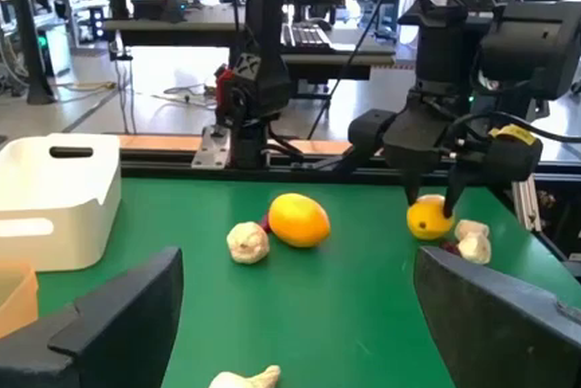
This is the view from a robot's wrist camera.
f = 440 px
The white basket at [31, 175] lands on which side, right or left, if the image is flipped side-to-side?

Right

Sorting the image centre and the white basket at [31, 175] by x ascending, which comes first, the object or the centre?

The object

